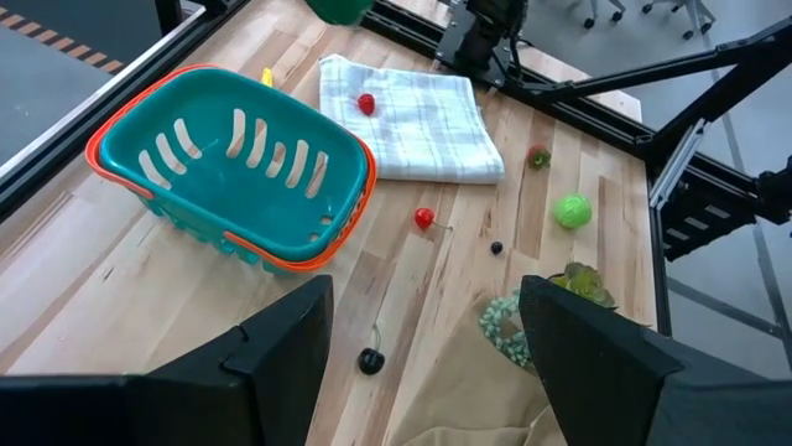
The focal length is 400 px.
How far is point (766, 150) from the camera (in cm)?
254.1
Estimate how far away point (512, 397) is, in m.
0.424
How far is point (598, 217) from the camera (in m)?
0.617
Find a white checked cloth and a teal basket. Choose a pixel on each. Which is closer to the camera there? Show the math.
White checked cloth: at (408, 112), depth ≈ 57.6 cm
Teal basket: at (162, 112), depth ≈ 39.6 cm
Depths: 39.6 < 57.6
Closer to the camera: teal basket
